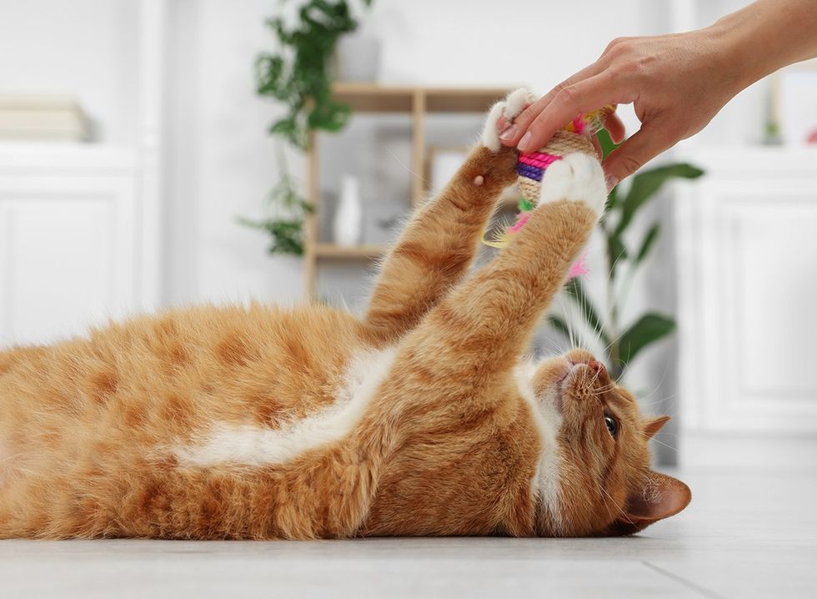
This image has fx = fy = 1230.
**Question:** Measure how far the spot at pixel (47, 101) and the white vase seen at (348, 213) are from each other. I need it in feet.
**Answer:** That's roughly 2.9 ft.

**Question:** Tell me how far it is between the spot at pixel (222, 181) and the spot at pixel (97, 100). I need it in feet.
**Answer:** Best guess: 1.4 ft.

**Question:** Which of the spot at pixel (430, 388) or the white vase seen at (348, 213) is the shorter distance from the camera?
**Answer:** The closer one is the spot at pixel (430, 388).

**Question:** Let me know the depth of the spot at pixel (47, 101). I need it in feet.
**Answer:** Somewhere near 11.1 ft.

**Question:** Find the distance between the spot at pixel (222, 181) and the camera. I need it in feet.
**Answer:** 12.1 ft or so.

